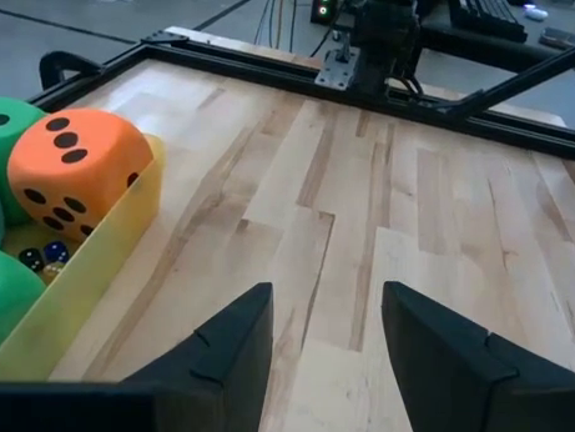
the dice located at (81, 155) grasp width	8.7 cm.
